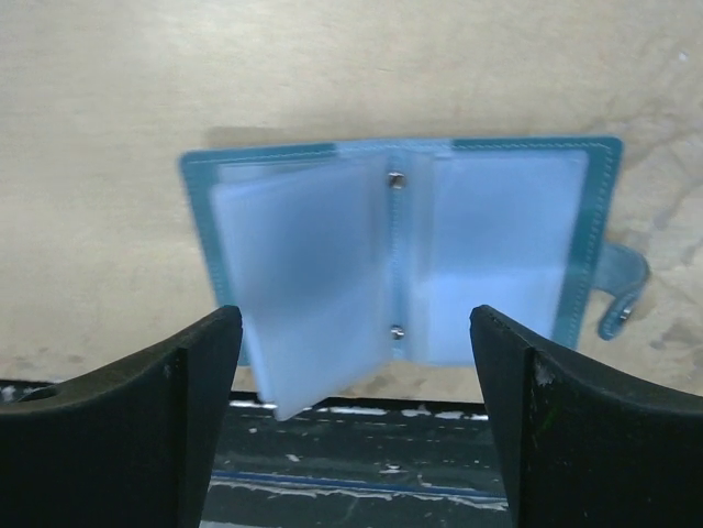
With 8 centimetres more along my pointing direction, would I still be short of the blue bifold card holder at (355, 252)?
No
